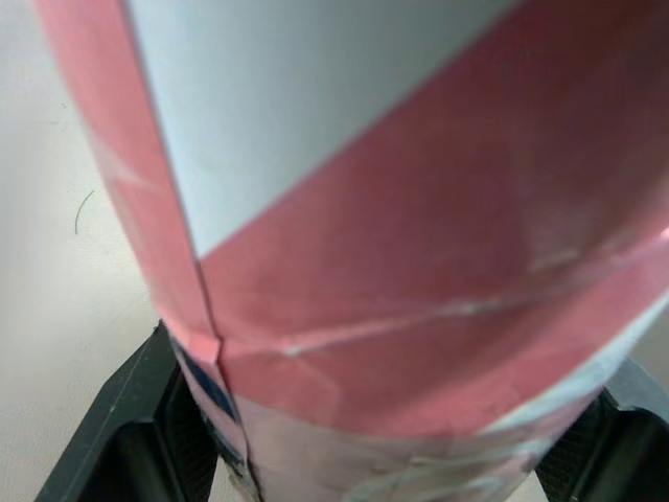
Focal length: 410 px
What's the depth to the surface at x=617, y=455? In inches, please. Just the number. 2.5
Are the camera and the surface at x=592, y=473 separated by more than 1.1 in? Yes
Please verify whether the lens is less than 4.1 in from the surface at x=167, y=439. Yes
